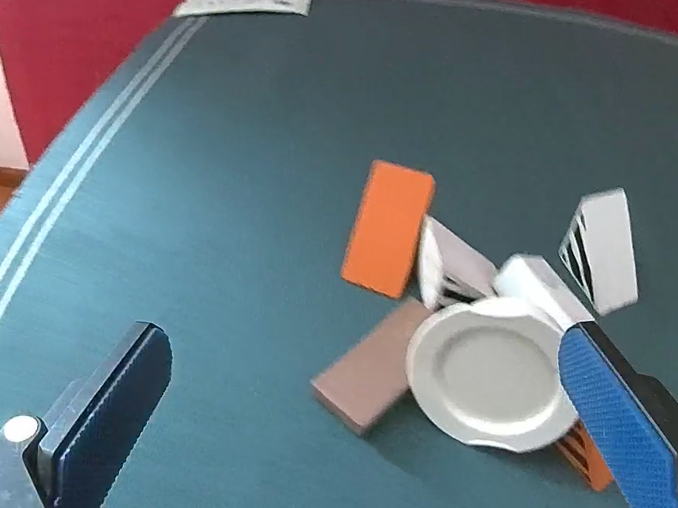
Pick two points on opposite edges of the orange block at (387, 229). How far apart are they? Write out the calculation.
Real size ≈ 6.0 cm
Edge pixels: (371, 289), (405, 167)
Size in pixels = √((405 − 371)² + (289 − 167)²) = 127 px
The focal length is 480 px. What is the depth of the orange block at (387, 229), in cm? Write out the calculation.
Distance from the camera = focal length × real size ÷ size in pixels = 480 × 6.0 ÷ 127 = 22.7 cm
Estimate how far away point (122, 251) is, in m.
0.23
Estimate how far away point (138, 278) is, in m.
0.22
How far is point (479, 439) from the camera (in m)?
0.16
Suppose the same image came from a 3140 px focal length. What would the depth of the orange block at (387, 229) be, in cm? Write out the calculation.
Distance from the camera = focal length × real size ÷ size in pixels = 3140 × 6.0 ÷ 127 = 148.3 cm
